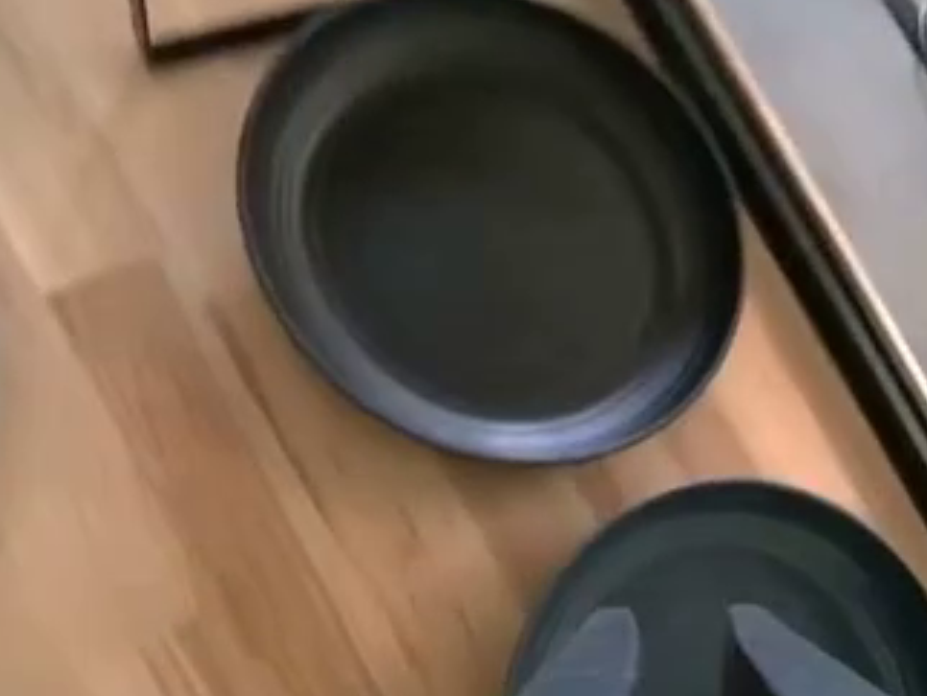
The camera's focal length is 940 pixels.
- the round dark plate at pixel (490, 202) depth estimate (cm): 37
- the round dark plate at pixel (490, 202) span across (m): 0.20
